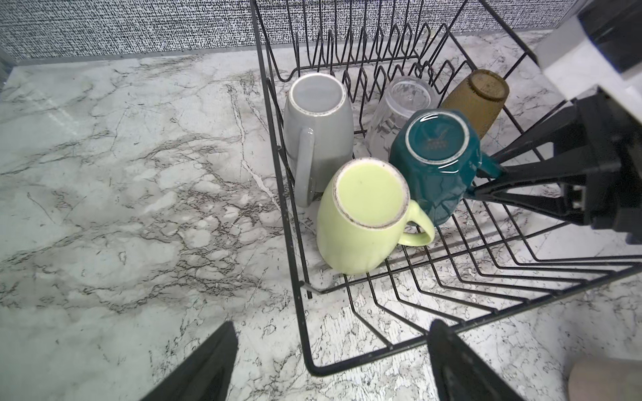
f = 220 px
Q1. Pushing the rack at (482, 276) leftward: does that bring it nearer the image centre?
A1. yes

Q2. Is the dark teal mug at (438, 156) in the direction the gripper goes when it moves right in the camera image?
A2. yes

